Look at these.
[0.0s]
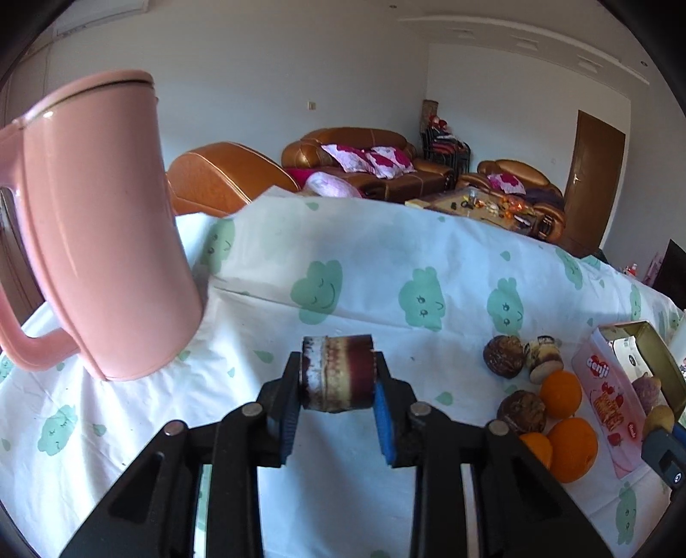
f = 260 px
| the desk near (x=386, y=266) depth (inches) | 9.4 |
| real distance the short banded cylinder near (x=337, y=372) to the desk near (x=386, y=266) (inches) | 6.2 |
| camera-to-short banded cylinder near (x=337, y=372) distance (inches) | 3.8 |
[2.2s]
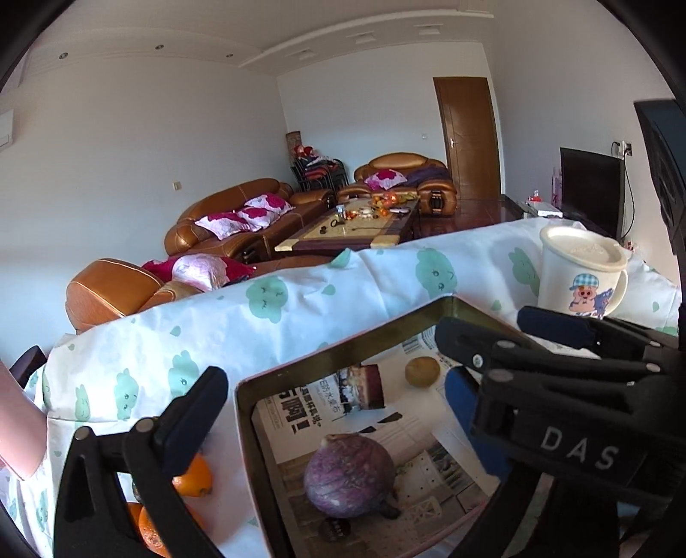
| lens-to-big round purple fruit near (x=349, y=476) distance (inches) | 4.0 |
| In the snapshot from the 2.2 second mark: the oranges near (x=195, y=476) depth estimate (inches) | 5.0 |
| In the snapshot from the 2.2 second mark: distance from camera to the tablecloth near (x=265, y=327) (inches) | 9.7 |
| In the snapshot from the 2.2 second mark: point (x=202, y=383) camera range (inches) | 3.5 |
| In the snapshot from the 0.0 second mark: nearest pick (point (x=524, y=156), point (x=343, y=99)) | point (x=343, y=99) |
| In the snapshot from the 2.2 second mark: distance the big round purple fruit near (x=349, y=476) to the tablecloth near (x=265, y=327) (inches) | 6.7 |
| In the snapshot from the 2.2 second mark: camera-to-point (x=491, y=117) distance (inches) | 114.3 |
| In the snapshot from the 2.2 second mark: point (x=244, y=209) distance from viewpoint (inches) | 100.0 |
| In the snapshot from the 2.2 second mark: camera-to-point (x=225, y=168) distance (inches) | 112.4 |
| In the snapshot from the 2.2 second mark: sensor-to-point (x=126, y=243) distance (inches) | 70.9 |
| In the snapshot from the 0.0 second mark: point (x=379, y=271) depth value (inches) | 9.3 |
